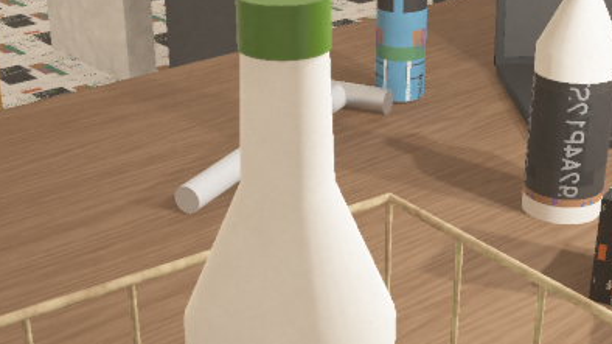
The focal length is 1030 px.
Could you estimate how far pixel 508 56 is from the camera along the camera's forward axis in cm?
119.7

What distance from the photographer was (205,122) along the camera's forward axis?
107.0 cm

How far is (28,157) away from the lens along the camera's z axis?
38.84 inches

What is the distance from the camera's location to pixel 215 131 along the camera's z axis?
1045 mm

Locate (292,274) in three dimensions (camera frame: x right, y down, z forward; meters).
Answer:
(-0.004, 0.033, 0.334)

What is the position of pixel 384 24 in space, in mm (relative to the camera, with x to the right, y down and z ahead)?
(82, -154, 1083)

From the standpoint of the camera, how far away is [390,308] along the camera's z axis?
0.362m

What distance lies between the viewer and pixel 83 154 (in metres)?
0.992

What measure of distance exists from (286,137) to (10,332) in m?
0.442

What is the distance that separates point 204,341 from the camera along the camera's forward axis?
34.6 cm

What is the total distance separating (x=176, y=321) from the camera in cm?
71.3
